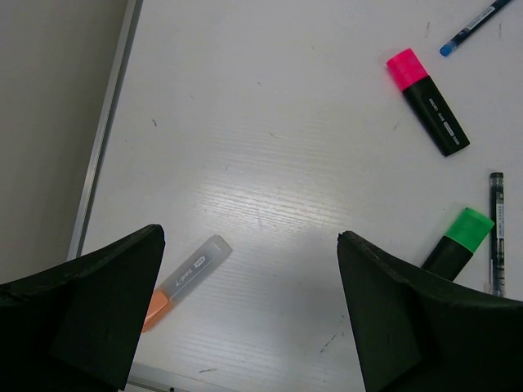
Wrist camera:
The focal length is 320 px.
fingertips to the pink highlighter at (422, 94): 234 millimetres.
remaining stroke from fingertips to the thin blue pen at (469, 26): 233 millimetres.
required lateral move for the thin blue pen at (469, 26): Right.
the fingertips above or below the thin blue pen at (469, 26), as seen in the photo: Below.
